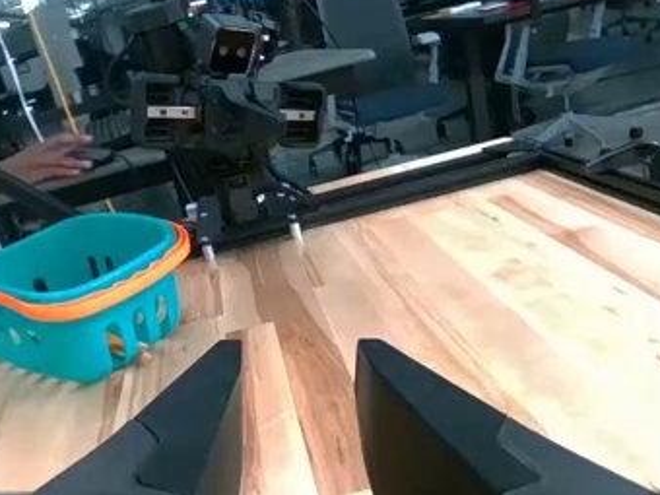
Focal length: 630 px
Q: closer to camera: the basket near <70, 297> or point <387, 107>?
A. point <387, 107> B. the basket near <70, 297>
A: B
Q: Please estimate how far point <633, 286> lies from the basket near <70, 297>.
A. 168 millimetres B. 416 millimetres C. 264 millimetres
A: B
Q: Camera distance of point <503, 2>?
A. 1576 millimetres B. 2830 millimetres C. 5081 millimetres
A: B
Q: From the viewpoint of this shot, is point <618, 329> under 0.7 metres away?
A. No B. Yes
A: B
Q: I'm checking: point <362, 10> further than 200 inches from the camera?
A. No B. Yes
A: A
